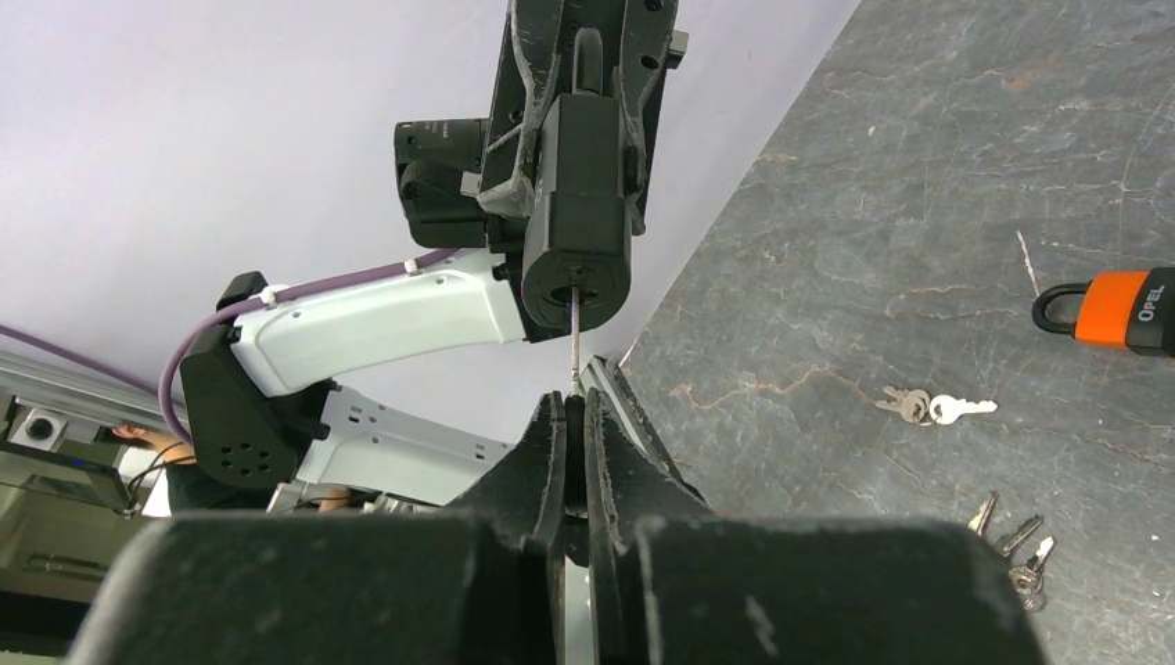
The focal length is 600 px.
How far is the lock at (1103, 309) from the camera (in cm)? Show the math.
Physical size ≈ 4.3 cm
Edge pixels: (1103, 273), (1103, 347)
Apparent size = 347 − 273 = 74 px
Depth = focal length × physical size ÷ apparent size = 600 × 4.3 ÷ 74 = 34.9 cm
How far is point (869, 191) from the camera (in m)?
0.538
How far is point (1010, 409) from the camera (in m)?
0.368
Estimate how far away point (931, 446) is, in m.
0.401
